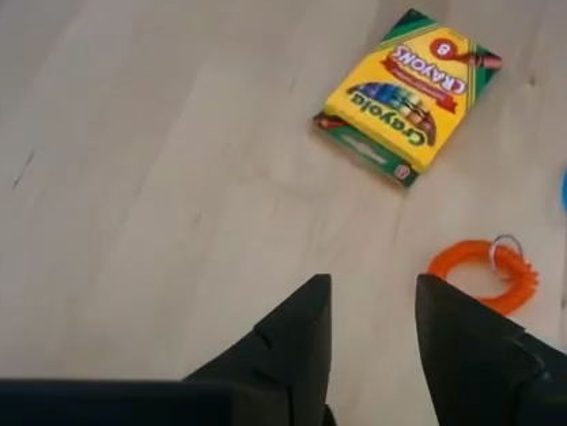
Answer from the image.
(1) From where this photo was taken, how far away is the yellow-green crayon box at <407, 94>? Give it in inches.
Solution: Approximately 10in.
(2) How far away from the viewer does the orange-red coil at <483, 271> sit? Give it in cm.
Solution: 22cm.
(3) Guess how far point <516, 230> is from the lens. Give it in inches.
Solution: Point <516, 230> sits about 9in away.
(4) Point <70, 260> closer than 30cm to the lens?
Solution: yes
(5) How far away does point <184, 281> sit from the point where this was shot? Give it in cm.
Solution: Point <184, 281> sits about 23cm away.
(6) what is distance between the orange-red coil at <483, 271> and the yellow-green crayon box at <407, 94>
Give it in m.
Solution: The distance is about 0.11m.
